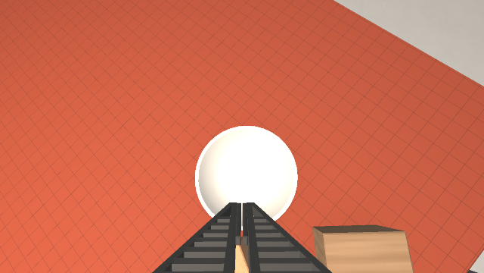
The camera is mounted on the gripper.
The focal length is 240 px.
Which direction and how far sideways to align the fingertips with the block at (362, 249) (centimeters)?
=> right: 7.7 cm
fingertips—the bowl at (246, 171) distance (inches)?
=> 3.3 in
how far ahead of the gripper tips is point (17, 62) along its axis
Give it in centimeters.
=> 18.0 cm
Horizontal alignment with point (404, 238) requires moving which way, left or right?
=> right
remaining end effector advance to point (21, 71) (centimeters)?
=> 17.3 cm
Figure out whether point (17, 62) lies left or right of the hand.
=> left
